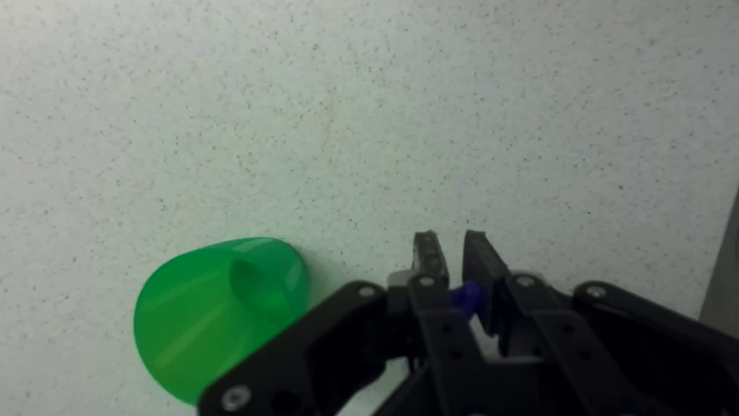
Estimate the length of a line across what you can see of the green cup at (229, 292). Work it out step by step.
Actual span ≈ 10.1 cm
Endpoints: (144, 364), (288, 243)
Span in the image = √((288 − 144)² + (364 − 243)²) = 188 px
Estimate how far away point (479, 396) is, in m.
0.075
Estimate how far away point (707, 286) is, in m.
0.255
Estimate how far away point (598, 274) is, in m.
0.259
